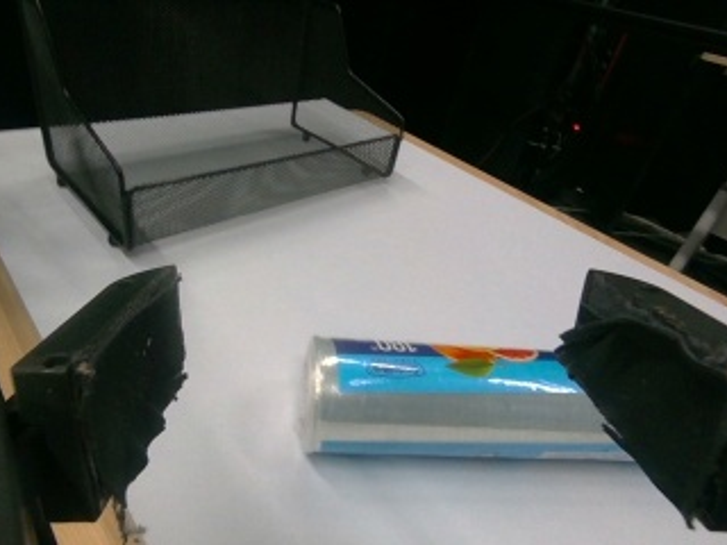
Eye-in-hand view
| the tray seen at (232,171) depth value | 38.9 cm |
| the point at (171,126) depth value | 52.8 cm |
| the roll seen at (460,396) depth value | 25.0 cm |
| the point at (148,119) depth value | 50.9 cm |
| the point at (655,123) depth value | 180.4 cm |
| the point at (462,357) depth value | 26.3 cm |
